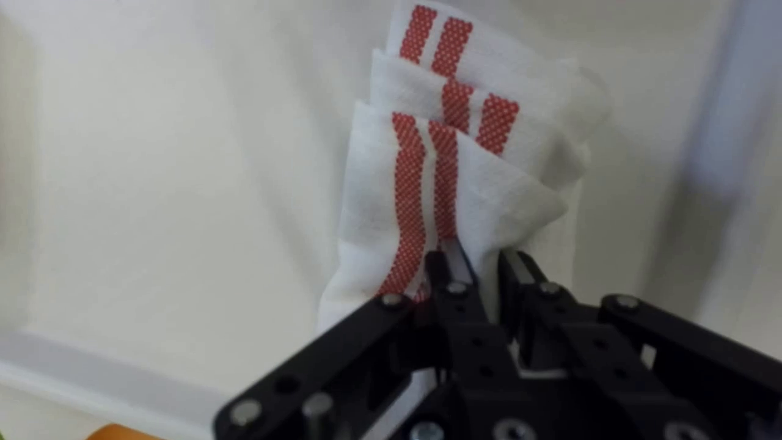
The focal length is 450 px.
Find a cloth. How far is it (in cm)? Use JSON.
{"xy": [366, 195], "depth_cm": 16.5}
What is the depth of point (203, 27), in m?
0.201
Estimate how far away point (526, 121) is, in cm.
14.2
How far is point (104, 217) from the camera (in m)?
0.228
